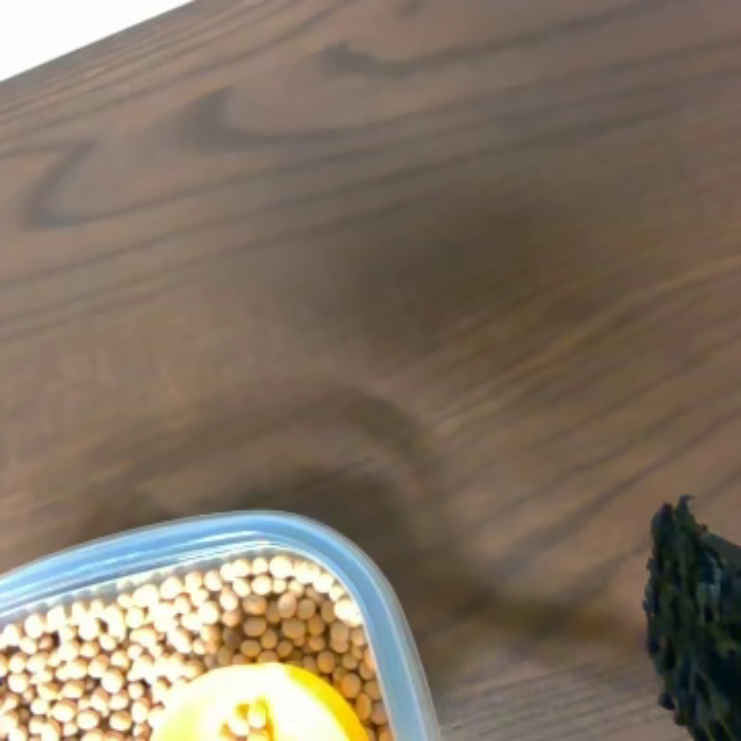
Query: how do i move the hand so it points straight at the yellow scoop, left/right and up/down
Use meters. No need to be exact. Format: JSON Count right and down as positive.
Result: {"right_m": 0.00, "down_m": 0.08}
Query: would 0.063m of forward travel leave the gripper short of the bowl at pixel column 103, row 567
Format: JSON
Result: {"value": true}
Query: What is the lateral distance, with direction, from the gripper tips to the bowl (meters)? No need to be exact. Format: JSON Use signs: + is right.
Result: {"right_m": -0.06}
